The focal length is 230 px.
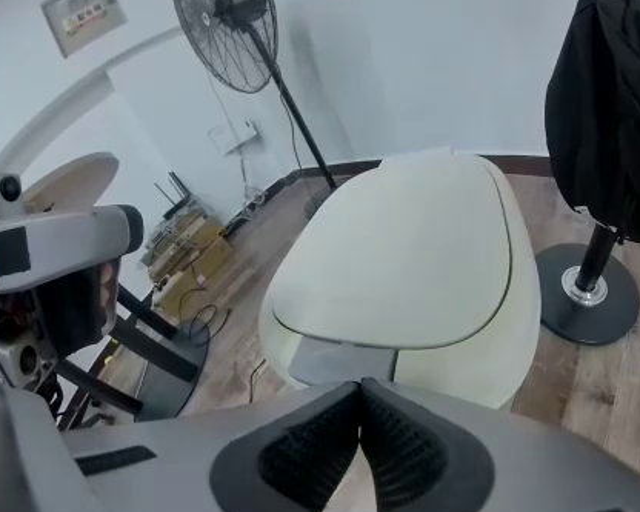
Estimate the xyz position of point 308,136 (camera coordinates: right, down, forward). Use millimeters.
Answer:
(-71, -629, 1168)

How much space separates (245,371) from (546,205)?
4.001 ft

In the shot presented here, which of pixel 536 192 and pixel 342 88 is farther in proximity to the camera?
pixel 342 88

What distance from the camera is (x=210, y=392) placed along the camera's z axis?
75.9cm

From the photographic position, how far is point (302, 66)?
46.73 inches

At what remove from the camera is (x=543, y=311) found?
38.4 centimetres

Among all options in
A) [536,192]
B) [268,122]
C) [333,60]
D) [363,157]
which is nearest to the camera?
[536,192]

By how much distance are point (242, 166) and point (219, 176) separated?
0.20 m

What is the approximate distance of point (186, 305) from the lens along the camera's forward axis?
1.37 metres

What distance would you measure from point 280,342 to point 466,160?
0.855ft

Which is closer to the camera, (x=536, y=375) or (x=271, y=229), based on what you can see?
(x=536, y=375)

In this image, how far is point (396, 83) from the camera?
0.91 metres

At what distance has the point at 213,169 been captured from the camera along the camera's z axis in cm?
174.9

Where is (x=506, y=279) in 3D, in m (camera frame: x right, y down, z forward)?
(0.111, 0.013, 0.113)

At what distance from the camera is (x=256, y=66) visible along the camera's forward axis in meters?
0.96

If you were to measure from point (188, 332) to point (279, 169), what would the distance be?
1522mm

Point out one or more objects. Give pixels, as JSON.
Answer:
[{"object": "lid", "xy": [397, 254]}]

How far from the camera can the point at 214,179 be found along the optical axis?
1774 millimetres
